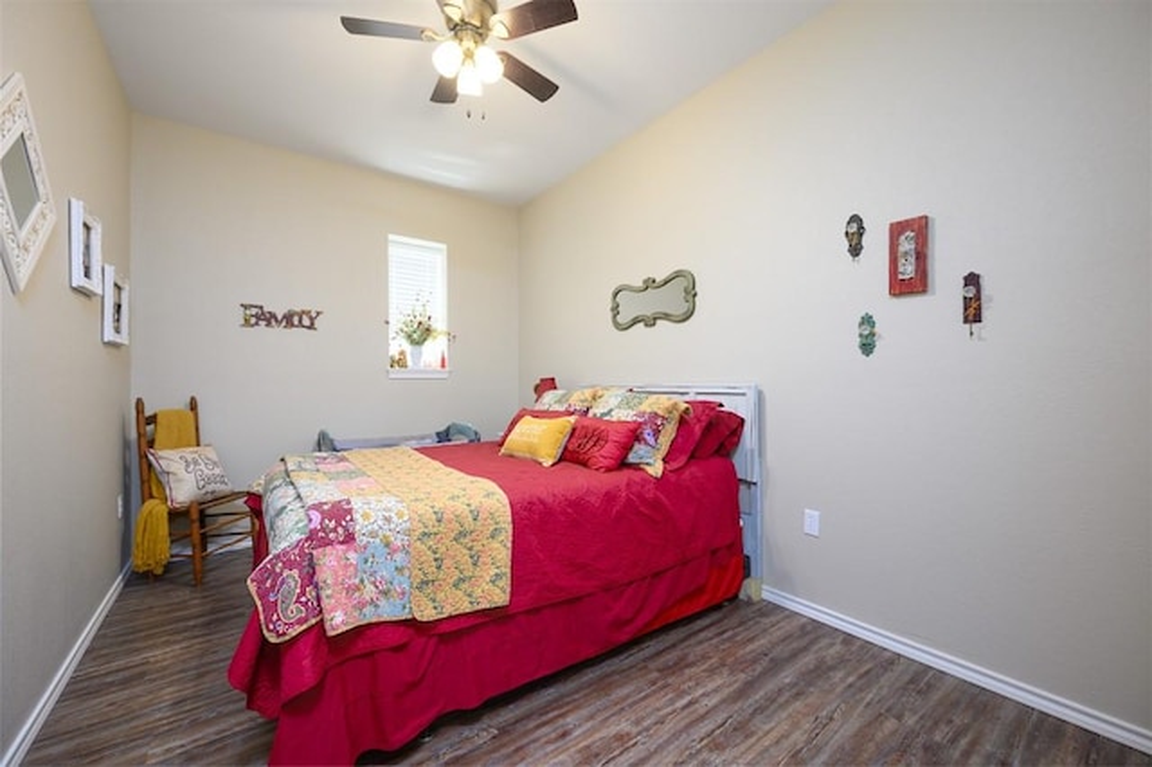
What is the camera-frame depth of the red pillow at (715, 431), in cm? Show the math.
Edges: (725, 409), (700, 459)
Real size parallel to the image plane ≈ 30.0 cm
Apparent size = √((725 − 700)² + (459 − 409)²) = 56 px
Focal length ≈ 480 px
Depth = focal length × real size / apparent size = 480 × 30.0 / 56 = 257.1 cm
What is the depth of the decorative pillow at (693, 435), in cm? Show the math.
Edges: (704, 400), (676, 469)
Real size parallel to the image plane ≈ 38.1 cm
Apparent size = √((704 − 676)² + (469 − 400)²) = 74 px
Depth = focal length × real size / apparent size = 480 × 38.1 / 74 = 247.1 cm
